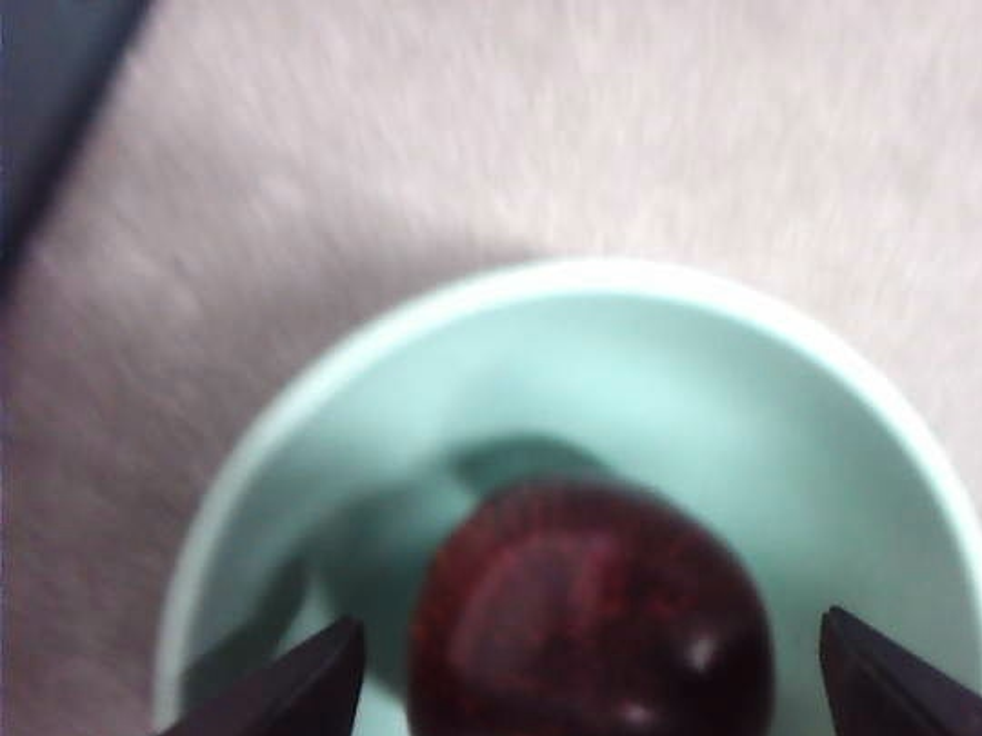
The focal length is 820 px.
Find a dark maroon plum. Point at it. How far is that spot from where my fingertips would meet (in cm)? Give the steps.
Where the fingertips would meet: pixel (602, 635), depth ~ 12.3 cm
Dark maroon plum: pixel (590, 662), depth ~ 11.3 cm
Forward = object depth - fingertip depth = 11.3 - 12.3 = -1.0 cm
Right of the fingertips ~ -0.2 cm
Down from the fingertips ~ 0.1 cm
Distance = sqrt(forward**2 + right**2 + down**2) = sqrt((-1.0)**2 + (-0.2)**2 + 0.1**2) = 1.0 cm
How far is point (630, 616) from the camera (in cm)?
11.5
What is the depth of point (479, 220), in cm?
18.0
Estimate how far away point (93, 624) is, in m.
0.162
